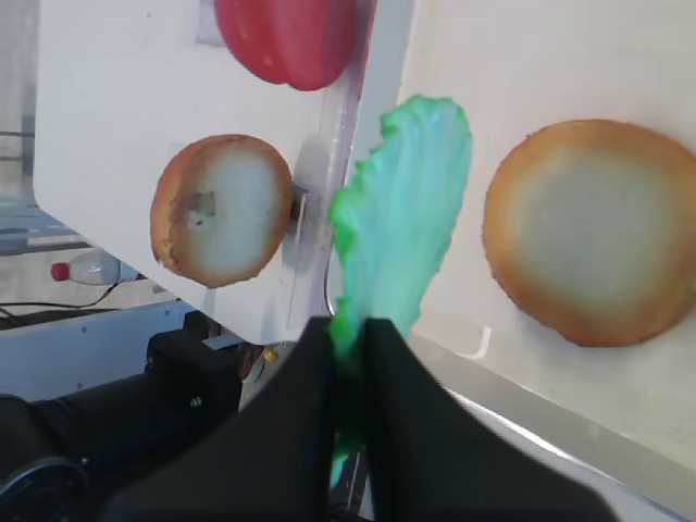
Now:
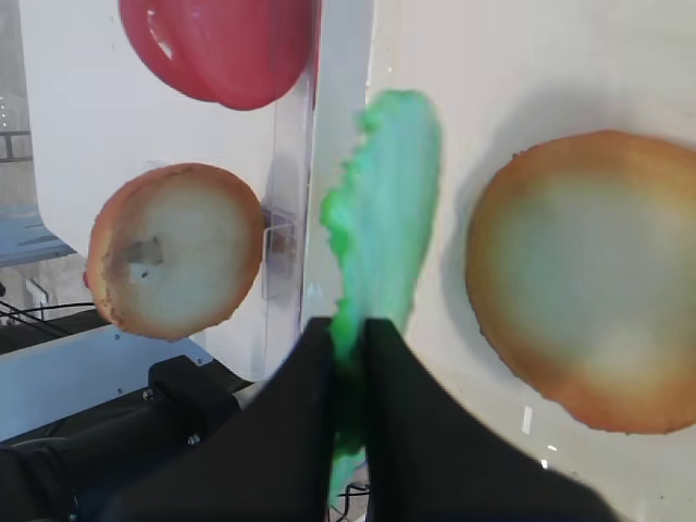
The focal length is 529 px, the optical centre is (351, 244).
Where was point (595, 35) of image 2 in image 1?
[594, 50]
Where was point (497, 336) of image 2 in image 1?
[506, 278]
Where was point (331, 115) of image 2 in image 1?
[372, 101]
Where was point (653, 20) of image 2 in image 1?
[637, 41]
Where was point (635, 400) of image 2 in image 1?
[614, 320]
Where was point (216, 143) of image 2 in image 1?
[249, 126]
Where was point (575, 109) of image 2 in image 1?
[576, 104]
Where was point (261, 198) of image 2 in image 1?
[292, 174]
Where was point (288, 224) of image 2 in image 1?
[316, 196]
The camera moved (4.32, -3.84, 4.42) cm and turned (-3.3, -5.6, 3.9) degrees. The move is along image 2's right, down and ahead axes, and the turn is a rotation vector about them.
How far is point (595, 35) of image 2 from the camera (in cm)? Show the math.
Match in image 1: (594, 50)
Lens distortion: small
Without the rotation = (594, 50) rotated by (3.3, 5.6, -3.9) degrees = (651, -16)
Shift in x = 651 - 595 = 56 px
Pixels from centre = 651 - 351 = 300 px
Depth = (focal length * move right - pixels from centre * move ahead) / shift = (529 * 4.32 - 300 * 4.42) / 56 = (2285.28 - 1326) / 56 = 959.28 / 56 = 17.1 cm
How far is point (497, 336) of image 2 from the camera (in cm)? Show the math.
Match in image 1: (506, 278)
Lens distortion: small
Without the rotation = (506, 278) rotated by (3.3, 5.6, -3.9) degrees = (565, 235)
Shift in y = 235 - 336 = -101 px
Pixels from centre = 235 - 244 = -9 px
Depth = (focal length * move down - pixels from centre * move ahead) / shift = (529 * (-3.84) - (-9) * 4.42) / (-101) = (-2031.36 - (-39.78)) / (-101) = -1991.58 / (-101) = 19.7 cm
